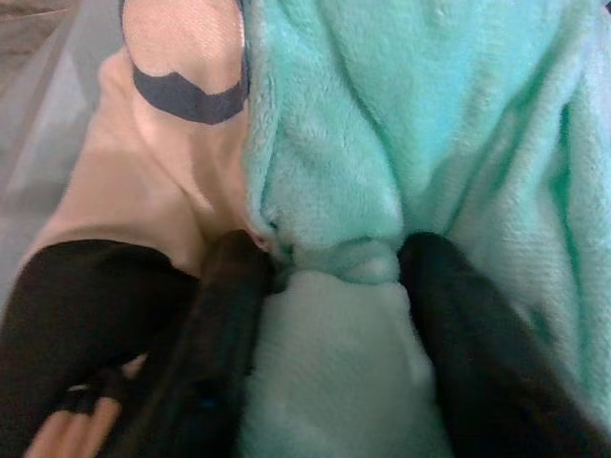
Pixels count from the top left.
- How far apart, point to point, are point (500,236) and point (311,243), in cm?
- roughly 3.8cm
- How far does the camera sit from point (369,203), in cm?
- roughly 7.8cm
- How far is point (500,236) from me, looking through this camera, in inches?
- roughly 3.1in
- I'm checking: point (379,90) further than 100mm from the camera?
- no
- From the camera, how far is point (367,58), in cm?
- roughly 6.8cm
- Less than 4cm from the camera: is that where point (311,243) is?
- no
